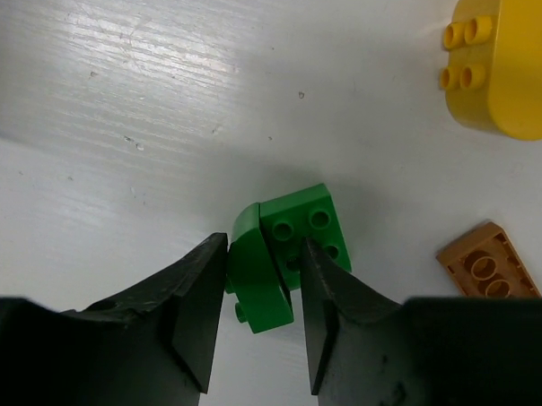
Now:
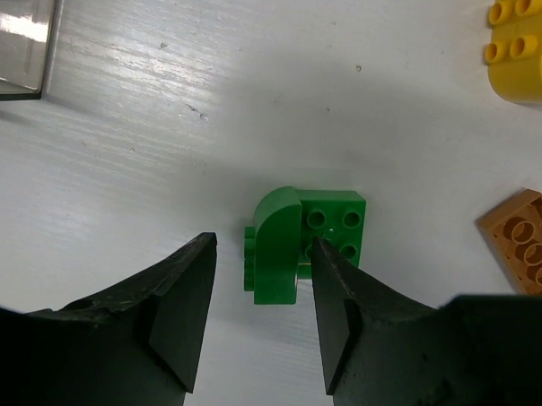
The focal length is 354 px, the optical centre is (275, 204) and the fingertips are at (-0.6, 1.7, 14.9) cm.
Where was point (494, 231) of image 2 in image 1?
[453, 266]
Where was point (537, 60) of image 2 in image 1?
[486, 93]
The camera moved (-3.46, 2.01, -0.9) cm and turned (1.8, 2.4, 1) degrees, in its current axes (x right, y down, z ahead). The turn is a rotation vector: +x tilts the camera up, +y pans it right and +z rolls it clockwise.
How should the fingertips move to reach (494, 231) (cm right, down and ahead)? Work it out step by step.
Same point in image 1: (453, 266)
Lens distortion: small
Corrected for the turn = (453, 266) rotated by (-1.8, -2.4, -1) degrees = (437, 273)
Parallax in x = 437 - 494 = -57 px
Pixels from centre = 437 - 275 = 162 px
Depth = (focal length * move right - pixels from centre * move ahead) / parallax = (354 * (-3.46) - 162 * (-0.9)) / (-57) = (-1224.84 - (-145.8)) / (-57) = -1079.04 / (-57) = 18.9 cm
Right of the camera ~ 11.9 cm
Down from the camera ~ 1.4 cm
From the fingertips = (right, down, depth) - fingertips = (11.9, 1.4, 18.9) - (-0.6, 1.7, 14.9) = (12.5, -0.3, 4.0) cm
Between the fingers? no
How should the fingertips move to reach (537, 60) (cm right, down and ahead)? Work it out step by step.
Same point in image 1: (486, 93)
Lens distortion: small
Corrected for the turn = (486, 93) rotated by (-1.8, -2.4, -1) degrees = (463, 104)
Parallax in x = 463 - 537 = -74 px
Pixels from centre = 463 - 275 = 188 px
Depth = (focal length * move right - pixels from centre * move ahead) / parallax = (354 * (-3.46) - 188 * (-0.9)) / (-74) = (-1224.84 - (-169.2)) / (-74) = -1055.64 / (-74) = 14.3 cm
Right of the camera ~ 10.8 cm
Down from the camera ~ -5.9 cm
From the fingertips = (right, down, depth) - fingertips = (10.8, -5.9, 14.3) - (-0.6, 1.7, 14.9) = (11.4, -7.6, -0.6) cm
Between the fingers? no
